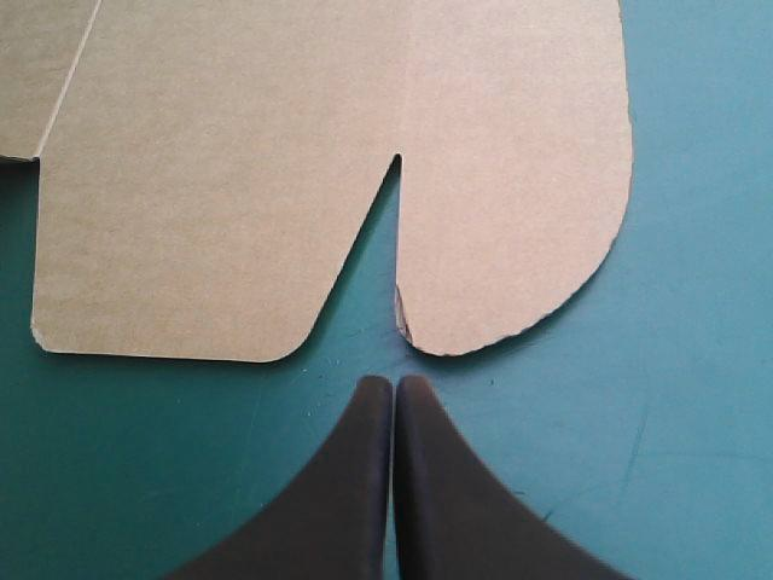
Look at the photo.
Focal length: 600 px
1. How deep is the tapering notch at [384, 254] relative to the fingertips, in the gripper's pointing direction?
Around 12.9 centimetres.
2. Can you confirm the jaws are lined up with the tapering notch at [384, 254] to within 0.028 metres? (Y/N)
Y.
